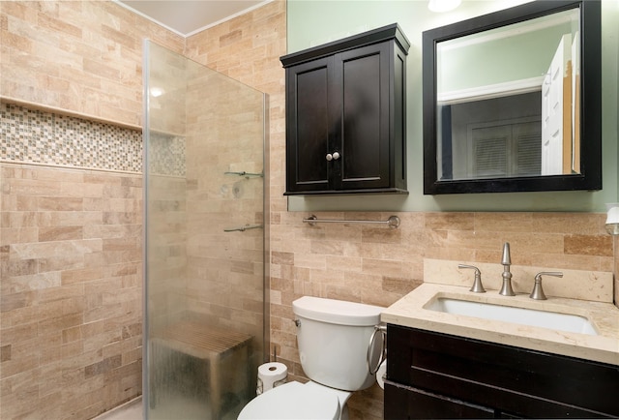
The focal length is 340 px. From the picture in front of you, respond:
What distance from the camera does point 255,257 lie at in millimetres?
2051

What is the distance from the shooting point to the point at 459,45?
4.90 ft

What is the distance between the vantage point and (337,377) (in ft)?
5.12

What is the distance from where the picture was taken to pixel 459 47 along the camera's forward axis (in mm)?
1494

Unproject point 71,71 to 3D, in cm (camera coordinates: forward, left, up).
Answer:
(191, 136, 79)

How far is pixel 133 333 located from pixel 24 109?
145 centimetres

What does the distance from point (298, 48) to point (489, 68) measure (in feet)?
3.51

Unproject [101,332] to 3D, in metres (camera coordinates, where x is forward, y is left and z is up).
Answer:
(2.04, 1.27, -0.74)

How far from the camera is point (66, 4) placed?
6.19 ft

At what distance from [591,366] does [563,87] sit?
3.30 feet

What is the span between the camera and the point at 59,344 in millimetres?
1858

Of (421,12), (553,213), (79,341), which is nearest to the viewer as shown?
(553,213)

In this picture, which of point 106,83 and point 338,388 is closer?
point 338,388

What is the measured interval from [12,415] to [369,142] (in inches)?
87.4

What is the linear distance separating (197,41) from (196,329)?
2028 millimetres

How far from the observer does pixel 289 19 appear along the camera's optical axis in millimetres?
2039

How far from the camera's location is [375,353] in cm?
153

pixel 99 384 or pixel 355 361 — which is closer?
pixel 355 361

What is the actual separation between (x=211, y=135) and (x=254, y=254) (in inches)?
29.5

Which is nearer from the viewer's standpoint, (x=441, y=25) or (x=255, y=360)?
(x=441, y=25)

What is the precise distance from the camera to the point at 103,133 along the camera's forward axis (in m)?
2.10

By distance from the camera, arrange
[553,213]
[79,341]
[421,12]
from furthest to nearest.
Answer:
[79,341], [421,12], [553,213]

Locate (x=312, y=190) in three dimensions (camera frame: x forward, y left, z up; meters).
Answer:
(1.73, -0.02, 0.10)
